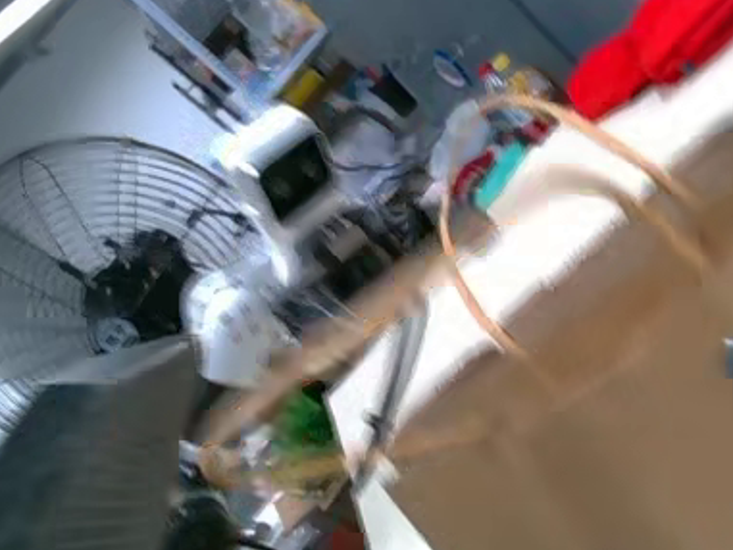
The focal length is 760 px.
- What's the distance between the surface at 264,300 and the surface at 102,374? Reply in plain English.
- Straight-line distance, the surface at 264,300 to the surface at 102,374: 298mm.
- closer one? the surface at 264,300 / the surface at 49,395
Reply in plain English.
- Out of the surface at 264,300 and the surface at 49,395, closest to the camera is the surface at 49,395.
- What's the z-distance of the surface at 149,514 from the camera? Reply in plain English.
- The estimated depth of the surface at 149,514 from the camera is 84mm.
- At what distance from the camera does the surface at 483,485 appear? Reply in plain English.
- The distance between the lens and the surface at 483,485 is 196mm.
